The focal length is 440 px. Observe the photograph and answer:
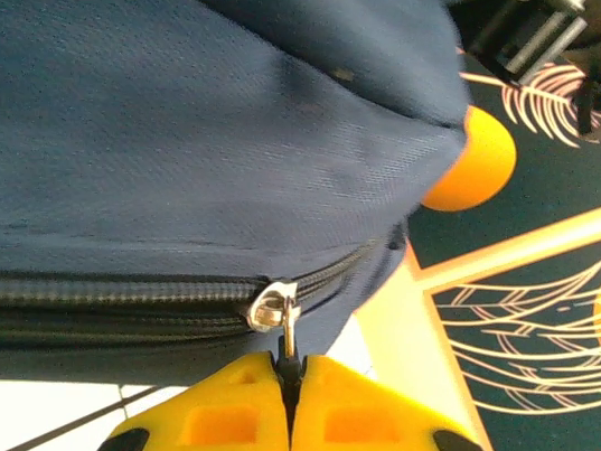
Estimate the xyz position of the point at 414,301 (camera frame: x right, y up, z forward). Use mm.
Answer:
(187, -125, 738)

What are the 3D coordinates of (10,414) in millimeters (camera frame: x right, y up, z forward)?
(-118, -77, 174)

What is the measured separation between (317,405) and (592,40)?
0.216 m

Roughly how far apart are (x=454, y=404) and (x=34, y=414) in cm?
66.8

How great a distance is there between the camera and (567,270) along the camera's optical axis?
67.3cm

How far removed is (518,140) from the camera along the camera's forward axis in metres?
0.704

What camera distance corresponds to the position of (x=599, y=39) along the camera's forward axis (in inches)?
8.00

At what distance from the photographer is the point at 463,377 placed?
0.711m

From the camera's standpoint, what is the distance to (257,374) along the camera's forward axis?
0.082 meters

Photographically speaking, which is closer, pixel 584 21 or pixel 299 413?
pixel 299 413

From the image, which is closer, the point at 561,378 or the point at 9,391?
the point at 9,391

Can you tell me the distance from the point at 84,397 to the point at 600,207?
715mm

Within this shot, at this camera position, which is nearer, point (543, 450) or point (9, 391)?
point (9, 391)

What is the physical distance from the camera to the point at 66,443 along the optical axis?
19.0cm

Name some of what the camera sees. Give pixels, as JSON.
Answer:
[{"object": "closed zipper", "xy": [91, 291]}]

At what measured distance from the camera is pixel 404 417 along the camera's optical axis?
6.8cm

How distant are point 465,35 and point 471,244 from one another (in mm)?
570

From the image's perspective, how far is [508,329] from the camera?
27.36 inches
